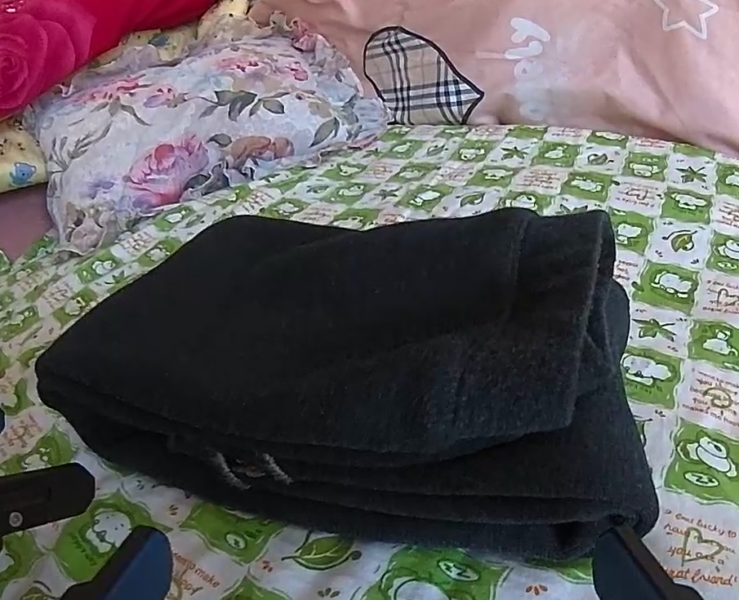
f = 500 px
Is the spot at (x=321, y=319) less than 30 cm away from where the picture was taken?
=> yes
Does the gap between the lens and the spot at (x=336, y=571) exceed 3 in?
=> yes
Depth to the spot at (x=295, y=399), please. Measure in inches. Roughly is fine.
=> I'd say 6 in.
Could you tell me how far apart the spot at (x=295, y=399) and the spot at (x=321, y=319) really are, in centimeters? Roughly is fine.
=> They're about 5 cm apart.
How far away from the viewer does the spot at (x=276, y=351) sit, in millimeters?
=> Its depth is about 172 mm.
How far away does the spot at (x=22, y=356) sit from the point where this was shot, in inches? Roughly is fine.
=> That's 12 in.
